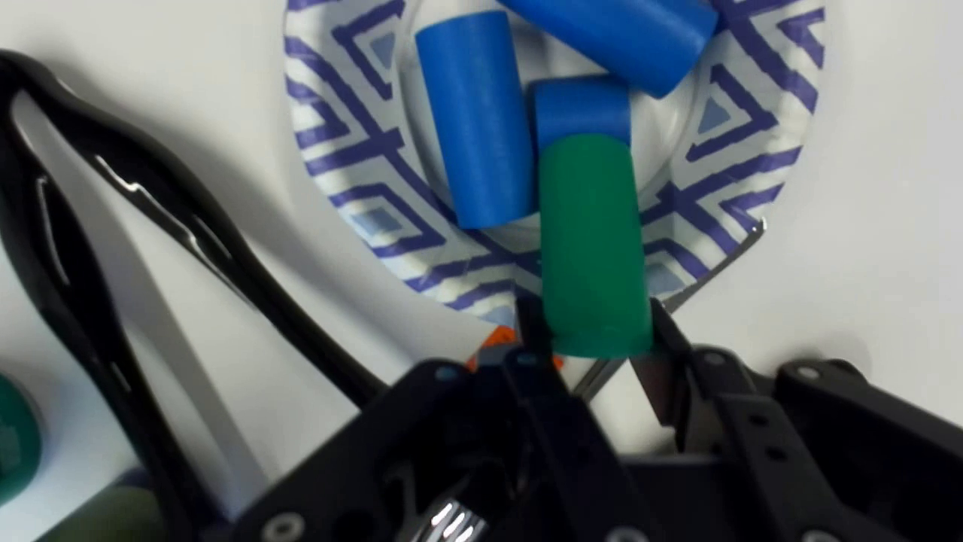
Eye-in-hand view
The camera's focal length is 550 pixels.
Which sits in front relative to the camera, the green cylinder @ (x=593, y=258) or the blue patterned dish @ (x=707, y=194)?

The green cylinder.

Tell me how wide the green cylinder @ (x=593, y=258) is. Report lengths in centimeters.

2.8 cm.

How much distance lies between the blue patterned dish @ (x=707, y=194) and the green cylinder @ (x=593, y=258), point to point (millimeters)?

51 mm.

